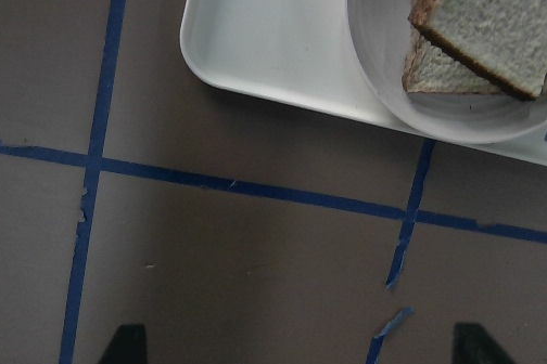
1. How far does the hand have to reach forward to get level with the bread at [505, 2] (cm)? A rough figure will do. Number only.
18
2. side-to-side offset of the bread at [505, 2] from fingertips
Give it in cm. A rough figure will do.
15 right
